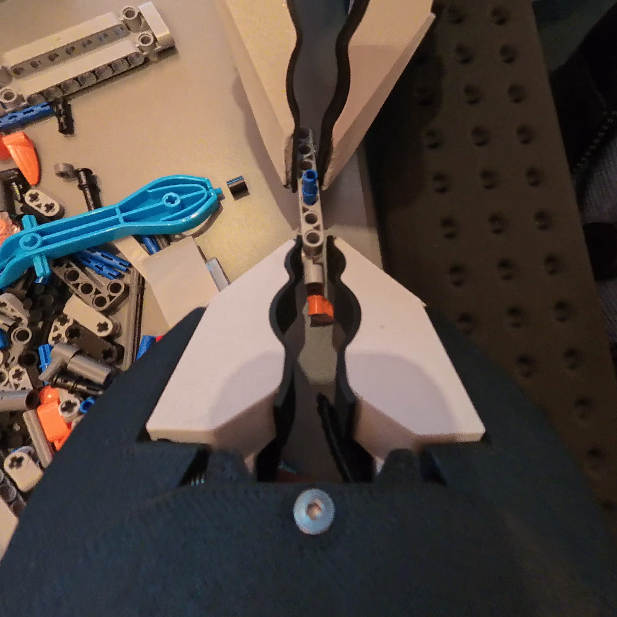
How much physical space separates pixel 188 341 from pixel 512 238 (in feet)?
0.478

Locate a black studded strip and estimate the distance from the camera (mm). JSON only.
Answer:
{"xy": [481, 179], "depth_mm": 150}

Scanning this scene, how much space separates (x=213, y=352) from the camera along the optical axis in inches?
3.24

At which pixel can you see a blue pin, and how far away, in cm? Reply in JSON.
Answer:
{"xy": [309, 186], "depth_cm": 11.8}

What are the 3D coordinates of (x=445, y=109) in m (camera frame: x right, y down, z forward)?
(0.065, -0.095, 0.150)

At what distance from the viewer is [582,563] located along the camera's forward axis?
1.97 inches

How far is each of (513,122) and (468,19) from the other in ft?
0.188

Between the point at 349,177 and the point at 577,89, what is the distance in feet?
0.469

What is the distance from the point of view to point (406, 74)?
5.84 inches

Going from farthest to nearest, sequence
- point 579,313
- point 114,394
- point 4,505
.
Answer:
point 579,313 → point 4,505 → point 114,394

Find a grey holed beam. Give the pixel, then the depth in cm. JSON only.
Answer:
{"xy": [311, 218], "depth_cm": 12.5}

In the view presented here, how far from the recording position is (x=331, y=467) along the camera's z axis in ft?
0.523

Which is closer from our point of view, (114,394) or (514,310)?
(114,394)

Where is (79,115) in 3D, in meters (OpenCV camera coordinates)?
(-0.108, -0.091, 0.153)

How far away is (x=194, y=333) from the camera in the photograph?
0.287ft

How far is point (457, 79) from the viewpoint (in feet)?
0.494

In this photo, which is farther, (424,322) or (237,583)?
(424,322)

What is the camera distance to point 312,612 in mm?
44

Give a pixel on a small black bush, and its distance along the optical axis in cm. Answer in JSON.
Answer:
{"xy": [237, 188], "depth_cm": 15.3}

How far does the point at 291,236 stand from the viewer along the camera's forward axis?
161mm

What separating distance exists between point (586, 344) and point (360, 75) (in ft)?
0.496
